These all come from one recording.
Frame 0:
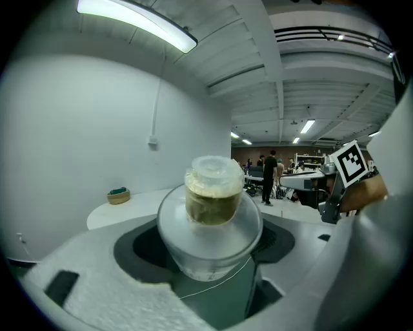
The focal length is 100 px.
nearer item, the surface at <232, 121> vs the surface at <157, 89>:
the surface at <157, 89>
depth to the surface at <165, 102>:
1.06 m
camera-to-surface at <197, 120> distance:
1.52 m
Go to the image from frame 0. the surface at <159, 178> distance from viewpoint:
1.09 m
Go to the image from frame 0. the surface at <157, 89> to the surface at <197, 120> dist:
0.76 m
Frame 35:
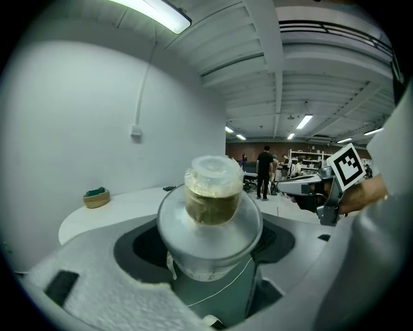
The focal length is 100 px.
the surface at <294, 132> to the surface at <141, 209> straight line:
6.10 m
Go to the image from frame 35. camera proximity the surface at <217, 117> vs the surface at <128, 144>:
the surface at <128, 144>
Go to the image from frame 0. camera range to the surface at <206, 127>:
1.71 m
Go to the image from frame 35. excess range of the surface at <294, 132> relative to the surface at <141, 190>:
2.88 m
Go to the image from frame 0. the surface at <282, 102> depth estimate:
1.53 m
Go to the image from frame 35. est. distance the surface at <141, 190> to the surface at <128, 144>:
0.47 m
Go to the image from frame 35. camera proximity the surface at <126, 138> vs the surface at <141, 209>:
the surface at <141, 209>
